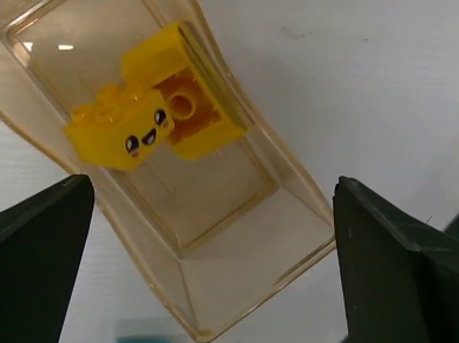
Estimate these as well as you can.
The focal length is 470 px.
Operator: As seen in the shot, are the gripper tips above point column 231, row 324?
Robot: yes
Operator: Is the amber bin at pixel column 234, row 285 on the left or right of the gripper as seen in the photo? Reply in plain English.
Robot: right
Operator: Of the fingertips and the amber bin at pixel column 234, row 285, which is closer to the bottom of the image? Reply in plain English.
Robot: The amber bin at pixel column 234, row 285 is nearer the bottom of the image than the fingertips.
